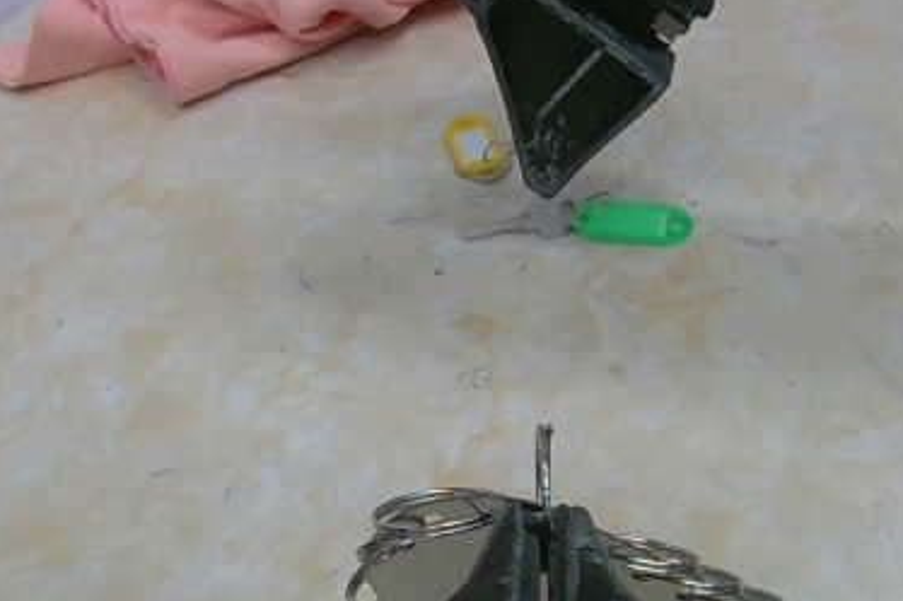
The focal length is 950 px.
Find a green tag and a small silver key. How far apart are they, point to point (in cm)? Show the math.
Green tag: pixel (636, 223), depth ≈ 38.0 cm
Small silver key: pixel (549, 218), depth ≈ 39.9 cm
Offset in the image plane ≈ 3.5 cm
Depth offset = 39.9 − 38.0 = 1.9 cm
Straight-line distance = √(offset in the image plane² + depth offset²) = √(3.5² + 1.9²) = 4.0 cm
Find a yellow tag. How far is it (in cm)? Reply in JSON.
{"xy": [479, 155], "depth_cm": 42.9}
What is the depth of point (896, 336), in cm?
33.0
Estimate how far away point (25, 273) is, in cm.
42.7
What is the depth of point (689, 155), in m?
0.413
